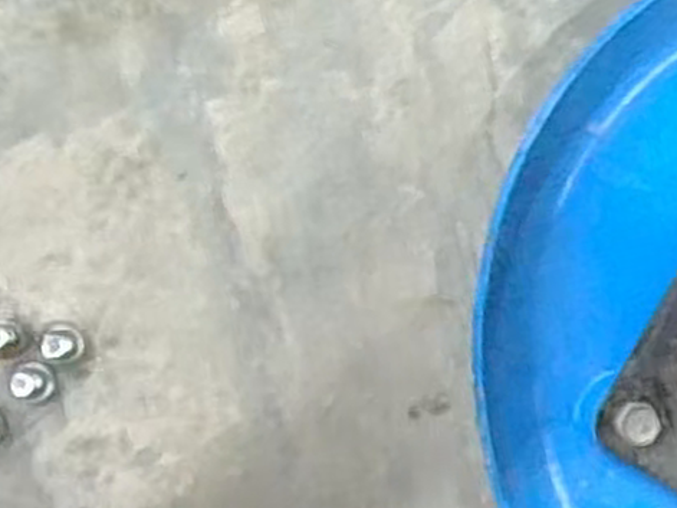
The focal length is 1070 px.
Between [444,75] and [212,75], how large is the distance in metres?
0.081

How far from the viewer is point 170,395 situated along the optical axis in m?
0.372

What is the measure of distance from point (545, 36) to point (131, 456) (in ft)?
0.665

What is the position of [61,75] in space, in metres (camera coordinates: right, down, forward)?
(-0.094, -0.061, 0.377)

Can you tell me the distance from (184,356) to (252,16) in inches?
4.68

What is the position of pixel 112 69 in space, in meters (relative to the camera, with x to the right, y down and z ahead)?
(-0.077, -0.063, 0.376)

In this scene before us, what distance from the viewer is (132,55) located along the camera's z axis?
0.376 m

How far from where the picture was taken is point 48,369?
0.368m

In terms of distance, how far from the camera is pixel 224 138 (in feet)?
1.228

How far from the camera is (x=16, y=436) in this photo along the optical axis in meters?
0.371

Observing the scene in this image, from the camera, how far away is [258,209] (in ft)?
1.228

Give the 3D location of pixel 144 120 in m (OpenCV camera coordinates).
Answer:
(-0.066, -0.046, 0.376)

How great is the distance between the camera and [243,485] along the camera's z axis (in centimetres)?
37.0

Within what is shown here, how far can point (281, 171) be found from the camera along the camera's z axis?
37.4cm

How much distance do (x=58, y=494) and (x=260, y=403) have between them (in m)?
0.072

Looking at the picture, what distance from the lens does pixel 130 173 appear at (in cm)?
37.5

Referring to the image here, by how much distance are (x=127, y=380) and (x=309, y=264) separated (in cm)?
7.2

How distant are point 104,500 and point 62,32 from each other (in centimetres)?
15.8
